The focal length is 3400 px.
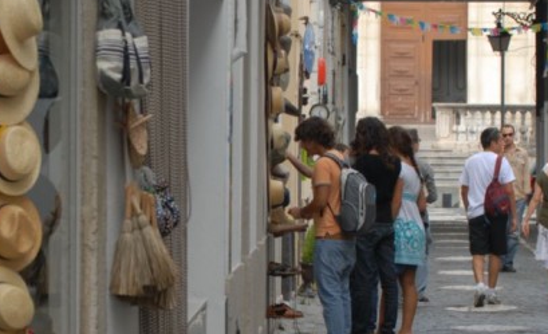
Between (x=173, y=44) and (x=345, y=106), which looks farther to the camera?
(x=345, y=106)

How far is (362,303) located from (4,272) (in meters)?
13.9

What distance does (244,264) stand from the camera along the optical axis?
81.7 ft

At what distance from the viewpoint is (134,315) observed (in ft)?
54.6

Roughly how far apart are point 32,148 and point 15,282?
0.57m

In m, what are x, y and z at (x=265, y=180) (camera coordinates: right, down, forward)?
(-0.07, 0.11, 28.92)

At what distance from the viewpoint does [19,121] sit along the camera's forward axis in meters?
14.3

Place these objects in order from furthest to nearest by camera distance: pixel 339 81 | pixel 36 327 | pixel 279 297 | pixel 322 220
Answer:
pixel 339 81
pixel 279 297
pixel 322 220
pixel 36 327

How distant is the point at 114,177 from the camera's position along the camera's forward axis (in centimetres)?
1618

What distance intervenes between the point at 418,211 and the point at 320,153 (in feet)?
8.34

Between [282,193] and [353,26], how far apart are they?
47.1m

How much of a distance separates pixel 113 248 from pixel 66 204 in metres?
0.42

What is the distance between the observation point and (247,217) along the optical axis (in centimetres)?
2560

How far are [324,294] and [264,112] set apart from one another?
2815mm

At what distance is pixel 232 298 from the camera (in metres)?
22.5

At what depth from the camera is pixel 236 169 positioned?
23645 mm

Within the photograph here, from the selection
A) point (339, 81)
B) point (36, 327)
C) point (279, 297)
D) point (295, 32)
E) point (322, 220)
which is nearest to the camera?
point (36, 327)

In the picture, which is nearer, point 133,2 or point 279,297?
point 133,2

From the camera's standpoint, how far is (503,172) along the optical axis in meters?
34.8

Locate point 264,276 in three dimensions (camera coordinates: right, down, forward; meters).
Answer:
(-0.08, 0.91, 28.22)

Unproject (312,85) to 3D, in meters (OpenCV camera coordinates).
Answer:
(0.55, -1.16, 48.53)

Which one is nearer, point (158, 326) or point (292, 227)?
point (158, 326)

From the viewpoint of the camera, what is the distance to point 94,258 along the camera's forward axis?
15.8m
